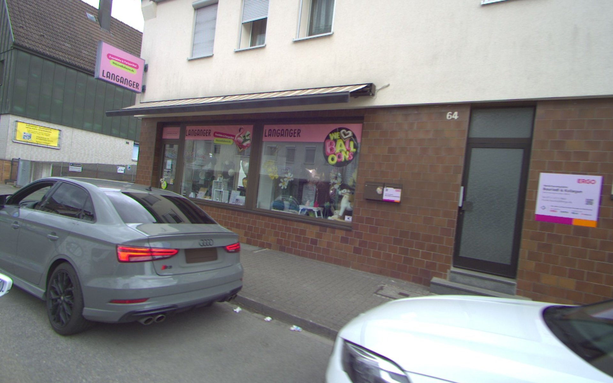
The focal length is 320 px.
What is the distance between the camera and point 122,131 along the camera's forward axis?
2078 centimetres

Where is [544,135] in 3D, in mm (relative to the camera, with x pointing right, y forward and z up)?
(3605, 4791, 950)

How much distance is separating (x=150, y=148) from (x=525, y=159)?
972 centimetres

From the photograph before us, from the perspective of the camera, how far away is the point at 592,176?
445 centimetres

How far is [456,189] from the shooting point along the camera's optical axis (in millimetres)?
5344

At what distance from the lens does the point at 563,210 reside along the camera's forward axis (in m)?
4.63

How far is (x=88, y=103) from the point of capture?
19.0 m

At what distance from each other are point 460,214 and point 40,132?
21173mm

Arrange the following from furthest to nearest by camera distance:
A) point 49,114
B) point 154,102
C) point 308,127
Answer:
1. point 49,114
2. point 154,102
3. point 308,127

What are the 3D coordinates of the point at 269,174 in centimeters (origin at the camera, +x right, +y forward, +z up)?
(-97, 804, 63)

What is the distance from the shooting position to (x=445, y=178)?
214 inches

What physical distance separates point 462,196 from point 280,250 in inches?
154

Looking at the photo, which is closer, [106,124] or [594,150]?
[594,150]

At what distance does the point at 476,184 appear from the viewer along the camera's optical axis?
5401 millimetres

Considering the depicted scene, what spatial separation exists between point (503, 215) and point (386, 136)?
2390 mm

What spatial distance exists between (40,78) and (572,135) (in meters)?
22.6

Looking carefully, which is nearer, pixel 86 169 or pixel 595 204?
pixel 595 204

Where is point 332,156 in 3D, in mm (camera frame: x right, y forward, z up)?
(522, 6748, 902)

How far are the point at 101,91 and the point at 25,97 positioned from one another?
3891 mm

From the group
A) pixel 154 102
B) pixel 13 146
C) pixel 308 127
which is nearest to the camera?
pixel 308 127

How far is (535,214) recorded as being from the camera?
188 inches

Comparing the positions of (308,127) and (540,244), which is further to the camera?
(308,127)

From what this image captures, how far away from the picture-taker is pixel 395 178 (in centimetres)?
590
